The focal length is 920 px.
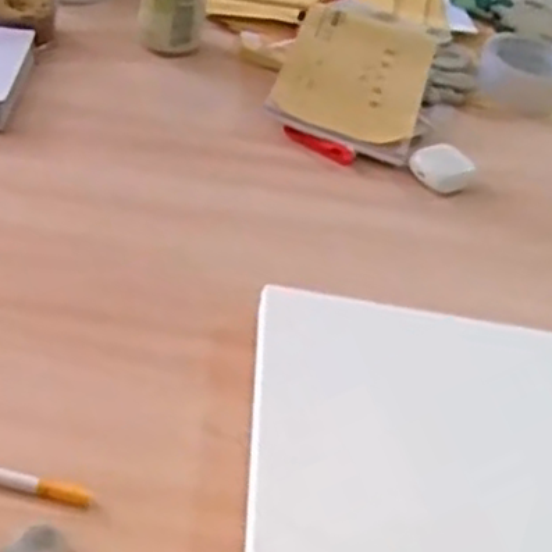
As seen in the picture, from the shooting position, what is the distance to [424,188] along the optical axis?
30.87 inches

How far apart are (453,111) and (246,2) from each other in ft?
0.827

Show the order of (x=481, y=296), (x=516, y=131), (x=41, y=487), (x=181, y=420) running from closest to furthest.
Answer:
(x=41, y=487)
(x=181, y=420)
(x=481, y=296)
(x=516, y=131)

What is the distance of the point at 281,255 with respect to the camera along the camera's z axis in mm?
684

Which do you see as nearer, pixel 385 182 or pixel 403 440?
pixel 403 440

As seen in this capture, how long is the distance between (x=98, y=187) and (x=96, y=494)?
26.7 centimetres

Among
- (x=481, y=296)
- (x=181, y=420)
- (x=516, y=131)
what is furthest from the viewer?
(x=516, y=131)

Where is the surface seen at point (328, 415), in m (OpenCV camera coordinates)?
(0.031, 0.083, 0.582)

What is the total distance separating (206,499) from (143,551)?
0.148ft

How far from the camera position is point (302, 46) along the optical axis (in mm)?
866

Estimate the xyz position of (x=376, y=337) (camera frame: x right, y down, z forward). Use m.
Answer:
(0.064, 0.038, 0.612)

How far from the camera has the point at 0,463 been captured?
1.710ft

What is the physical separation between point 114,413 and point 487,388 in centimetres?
22.8

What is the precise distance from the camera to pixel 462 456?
0.572m

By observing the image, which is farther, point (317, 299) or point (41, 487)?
point (317, 299)

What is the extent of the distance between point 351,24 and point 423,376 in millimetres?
422

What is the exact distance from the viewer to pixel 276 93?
2.683ft

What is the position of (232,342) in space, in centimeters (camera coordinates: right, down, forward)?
(-2.9, 4.3, 61.9)

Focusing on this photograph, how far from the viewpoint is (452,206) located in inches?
30.53

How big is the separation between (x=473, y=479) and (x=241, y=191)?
11.31 inches

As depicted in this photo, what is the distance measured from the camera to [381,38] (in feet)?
2.885

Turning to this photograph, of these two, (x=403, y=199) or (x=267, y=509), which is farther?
(x=403, y=199)

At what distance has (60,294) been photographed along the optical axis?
2.052 feet
